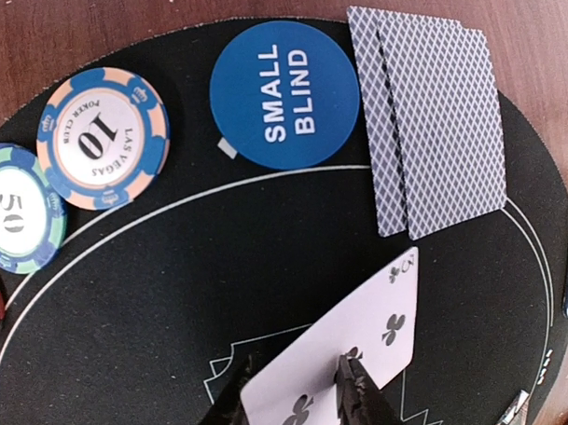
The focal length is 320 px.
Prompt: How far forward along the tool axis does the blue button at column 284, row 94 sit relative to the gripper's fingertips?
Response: 3.7 cm ahead.

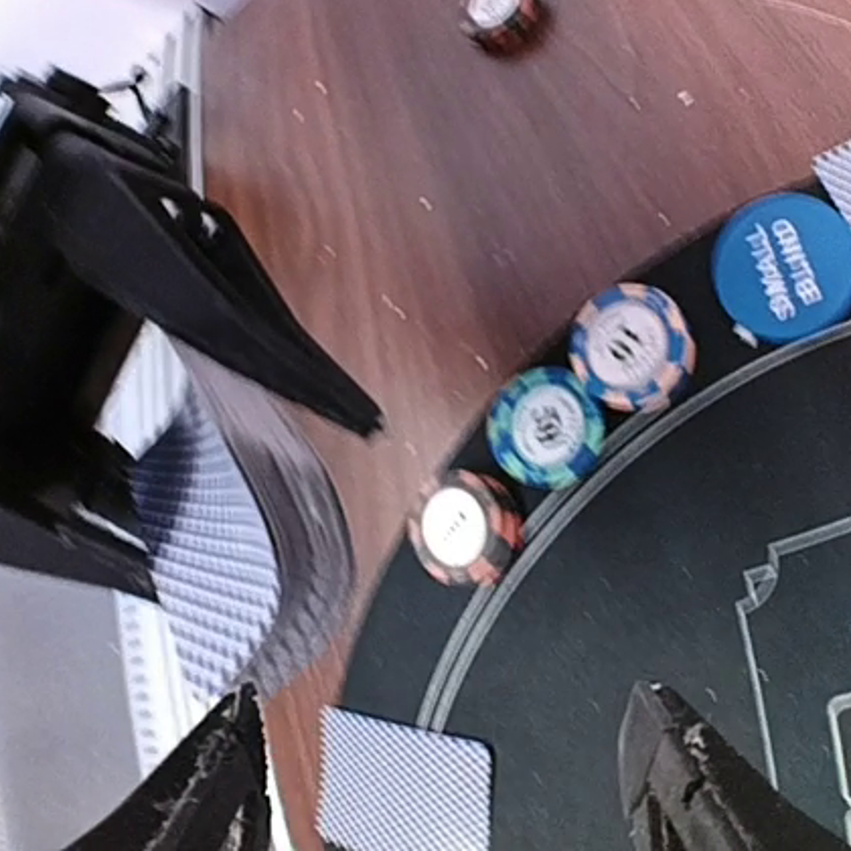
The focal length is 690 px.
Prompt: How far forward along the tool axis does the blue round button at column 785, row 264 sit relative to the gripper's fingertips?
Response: 13.0 cm ahead.

